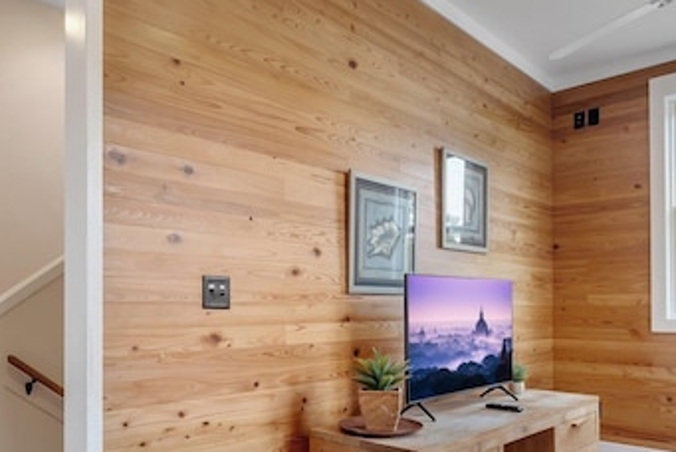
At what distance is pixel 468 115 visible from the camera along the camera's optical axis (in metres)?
3.58

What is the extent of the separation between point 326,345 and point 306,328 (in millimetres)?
145

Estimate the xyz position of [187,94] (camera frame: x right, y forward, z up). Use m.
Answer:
(-0.53, 2.04, 0.45)

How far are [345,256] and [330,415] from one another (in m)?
0.69

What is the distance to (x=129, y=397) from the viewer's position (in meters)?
1.73

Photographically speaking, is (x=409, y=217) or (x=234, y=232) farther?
(x=409, y=217)

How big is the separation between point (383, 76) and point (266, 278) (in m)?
1.26

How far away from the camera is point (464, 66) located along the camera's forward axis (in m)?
3.59

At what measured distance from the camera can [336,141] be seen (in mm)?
2603

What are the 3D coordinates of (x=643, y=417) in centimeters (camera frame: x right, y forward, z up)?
(202, 390, -129)

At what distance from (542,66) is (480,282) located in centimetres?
216

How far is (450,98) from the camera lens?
3.42 meters

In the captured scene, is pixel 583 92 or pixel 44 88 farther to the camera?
pixel 583 92

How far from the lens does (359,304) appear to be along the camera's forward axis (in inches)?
104

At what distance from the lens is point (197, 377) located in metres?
1.92

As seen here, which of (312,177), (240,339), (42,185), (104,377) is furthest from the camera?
(42,185)

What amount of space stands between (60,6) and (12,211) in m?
1.34

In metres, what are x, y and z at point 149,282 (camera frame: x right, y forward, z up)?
(-0.61, 1.83, -0.19)

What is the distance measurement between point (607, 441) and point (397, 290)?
2.26 metres

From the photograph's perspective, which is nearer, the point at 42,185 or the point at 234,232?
the point at 234,232

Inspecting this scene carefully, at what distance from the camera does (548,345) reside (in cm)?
427

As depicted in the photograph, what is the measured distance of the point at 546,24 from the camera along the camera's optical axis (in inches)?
148

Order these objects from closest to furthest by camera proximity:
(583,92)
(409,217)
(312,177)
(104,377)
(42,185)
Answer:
1. (104,377)
2. (312,177)
3. (409,217)
4. (42,185)
5. (583,92)
